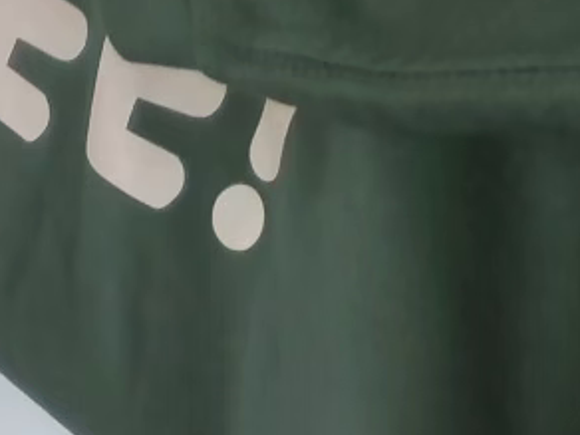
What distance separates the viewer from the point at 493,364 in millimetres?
269

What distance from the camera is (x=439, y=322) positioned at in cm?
27.1

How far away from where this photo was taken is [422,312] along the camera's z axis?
27.2 centimetres

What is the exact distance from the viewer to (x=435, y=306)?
27.1cm

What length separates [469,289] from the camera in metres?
0.27
